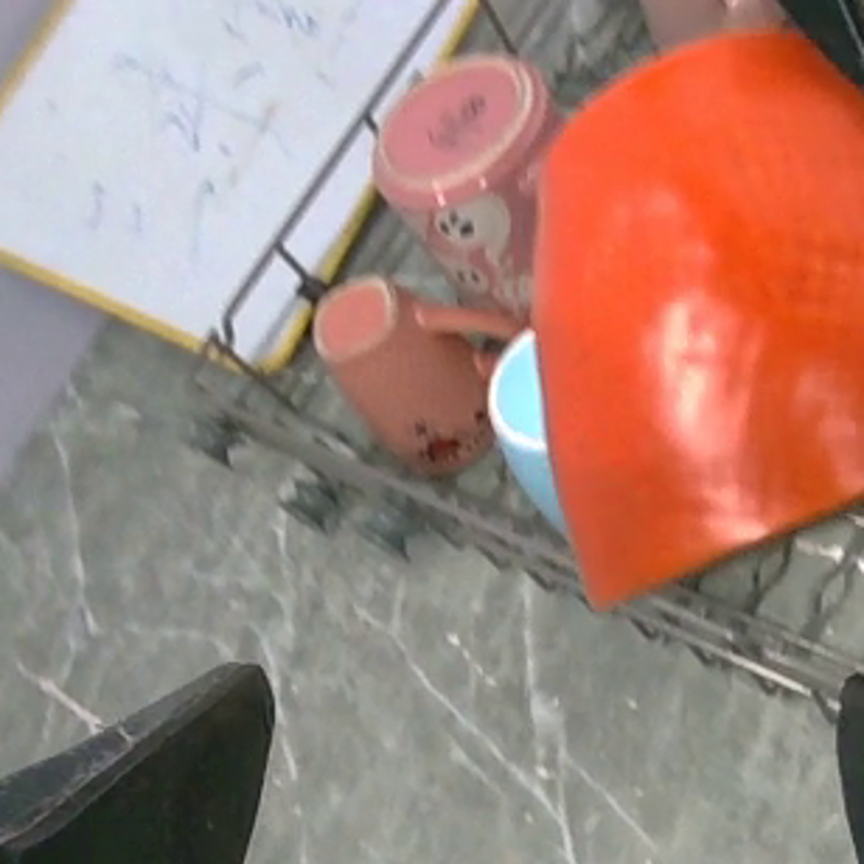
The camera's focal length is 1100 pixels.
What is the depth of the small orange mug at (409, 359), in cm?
53.2
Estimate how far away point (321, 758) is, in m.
0.52
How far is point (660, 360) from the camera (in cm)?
11.3
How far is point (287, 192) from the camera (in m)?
0.63
